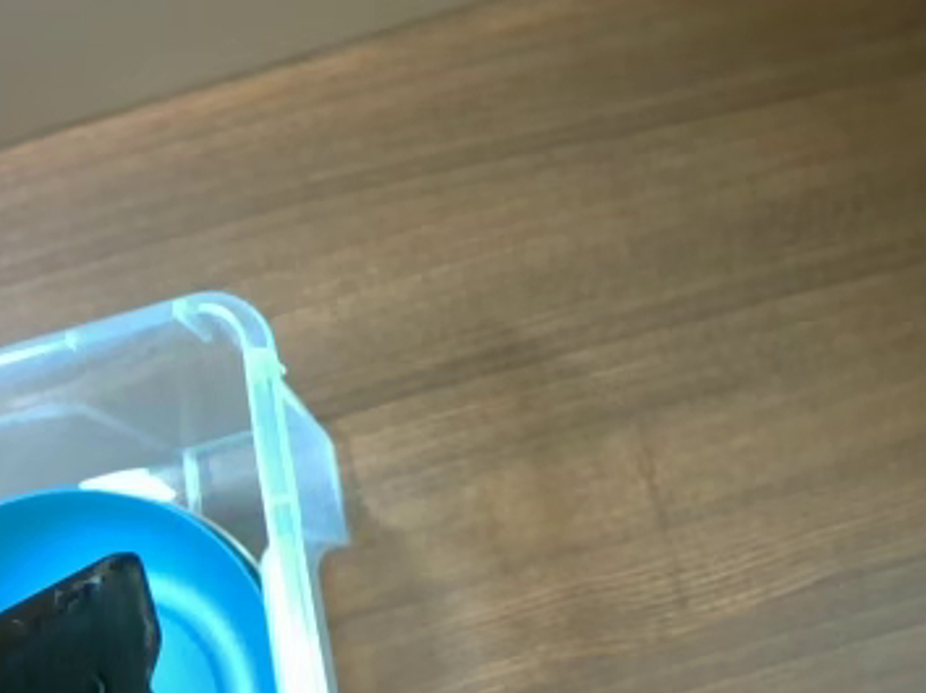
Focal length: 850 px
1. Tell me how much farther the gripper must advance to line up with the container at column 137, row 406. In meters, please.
The container at column 137, row 406: 0.24 meters.
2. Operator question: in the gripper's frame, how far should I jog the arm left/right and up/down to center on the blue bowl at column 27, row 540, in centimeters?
It's 24 centimeters left and 18 centimeters down in the gripper's frame.
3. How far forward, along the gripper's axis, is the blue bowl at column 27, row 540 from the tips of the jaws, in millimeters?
Looks like 216 millimeters.
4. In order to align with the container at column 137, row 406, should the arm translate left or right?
It's left for the container at column 137, row 406.
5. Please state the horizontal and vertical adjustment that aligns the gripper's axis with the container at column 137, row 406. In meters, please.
Shift 0.20 meters left and 0.13 meters down.
